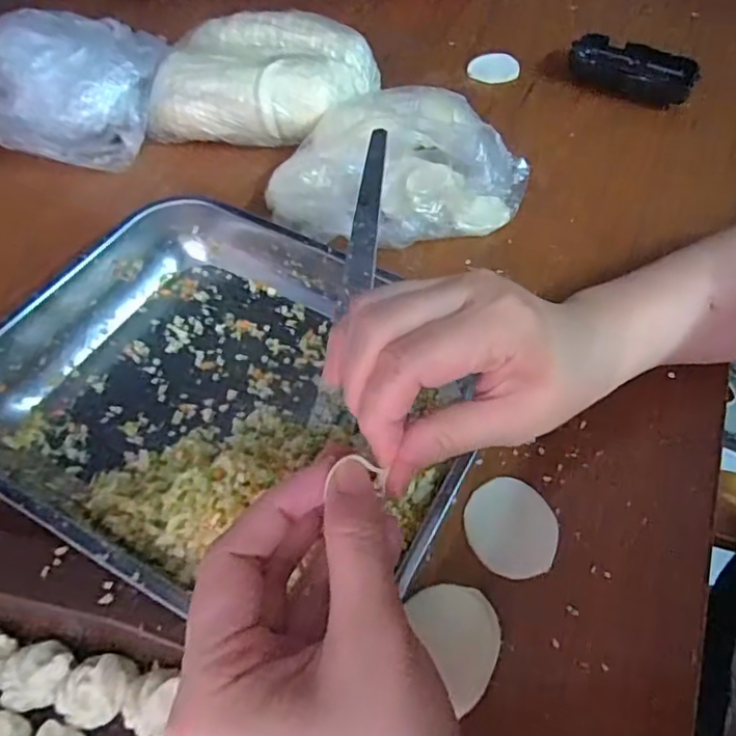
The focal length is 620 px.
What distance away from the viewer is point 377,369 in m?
0.23

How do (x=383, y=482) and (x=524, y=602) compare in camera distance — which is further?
(x=524, y=602)

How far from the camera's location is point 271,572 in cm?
24.2

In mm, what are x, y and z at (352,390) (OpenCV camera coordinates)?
(-3, 7, 243)

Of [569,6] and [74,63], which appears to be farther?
[569,6]

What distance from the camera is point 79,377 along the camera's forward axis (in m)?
0.39

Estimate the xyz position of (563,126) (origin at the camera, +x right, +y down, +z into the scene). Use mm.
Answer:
(166, -205, 478)

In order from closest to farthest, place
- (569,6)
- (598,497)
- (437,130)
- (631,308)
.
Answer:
(631,308), (598,497), (437,130), (569,6)

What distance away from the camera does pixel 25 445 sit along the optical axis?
0.37 metres

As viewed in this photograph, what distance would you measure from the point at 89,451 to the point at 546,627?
249mm

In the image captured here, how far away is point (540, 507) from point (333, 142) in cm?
27.4

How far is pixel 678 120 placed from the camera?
46.8 cm

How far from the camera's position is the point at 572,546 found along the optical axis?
0.31m

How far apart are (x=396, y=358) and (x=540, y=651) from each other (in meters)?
0.16

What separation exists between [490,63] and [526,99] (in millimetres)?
60

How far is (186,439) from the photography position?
35.9cm

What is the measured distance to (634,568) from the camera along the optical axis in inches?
11.74

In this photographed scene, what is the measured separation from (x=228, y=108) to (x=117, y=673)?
34.9 cm

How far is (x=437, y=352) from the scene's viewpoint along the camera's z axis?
0.22 metres

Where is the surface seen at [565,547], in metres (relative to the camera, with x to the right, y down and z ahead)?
(0.100, 0.087, 0.308)

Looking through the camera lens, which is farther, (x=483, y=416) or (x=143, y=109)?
(x=143, y=109)

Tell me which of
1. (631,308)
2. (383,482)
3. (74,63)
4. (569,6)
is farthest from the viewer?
(569,6)
